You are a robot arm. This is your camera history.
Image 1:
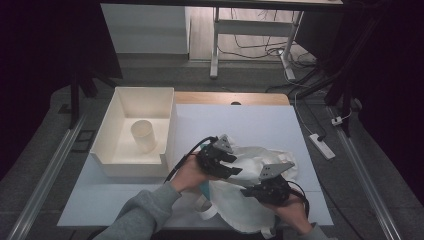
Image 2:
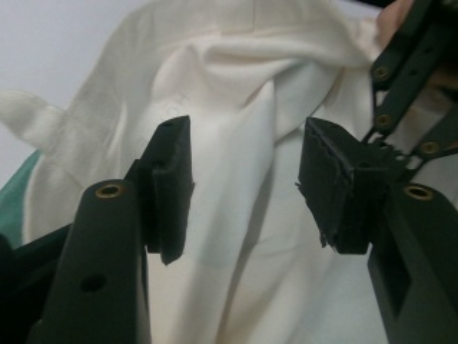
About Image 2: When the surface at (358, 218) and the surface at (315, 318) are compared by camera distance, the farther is the surface at (315, 318).
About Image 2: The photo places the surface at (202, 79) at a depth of 0.208 metres.
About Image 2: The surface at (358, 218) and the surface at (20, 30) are 0.323 metres apart.
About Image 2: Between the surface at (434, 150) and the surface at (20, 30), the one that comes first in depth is the surface at (434, 150).
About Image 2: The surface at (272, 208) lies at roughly 0.205 metres from the camera.
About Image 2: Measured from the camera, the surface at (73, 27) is 0.279 metres away.
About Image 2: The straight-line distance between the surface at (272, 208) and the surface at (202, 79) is 0.097 metres.
